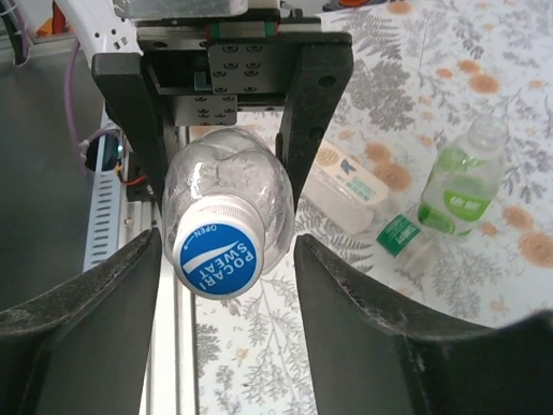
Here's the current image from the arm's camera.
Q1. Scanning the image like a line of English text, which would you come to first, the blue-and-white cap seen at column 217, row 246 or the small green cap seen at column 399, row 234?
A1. The blue-and-white cap

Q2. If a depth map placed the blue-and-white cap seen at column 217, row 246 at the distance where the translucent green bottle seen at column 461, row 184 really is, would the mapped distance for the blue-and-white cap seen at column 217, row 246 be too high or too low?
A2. Too high

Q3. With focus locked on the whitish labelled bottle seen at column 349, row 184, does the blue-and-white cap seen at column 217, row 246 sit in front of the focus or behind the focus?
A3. In front of the focus

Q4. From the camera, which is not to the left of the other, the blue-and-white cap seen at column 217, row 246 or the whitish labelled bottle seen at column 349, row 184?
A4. The whitish labelled bottle

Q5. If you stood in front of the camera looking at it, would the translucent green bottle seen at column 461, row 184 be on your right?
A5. No

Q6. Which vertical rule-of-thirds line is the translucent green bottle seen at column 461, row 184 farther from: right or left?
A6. Left

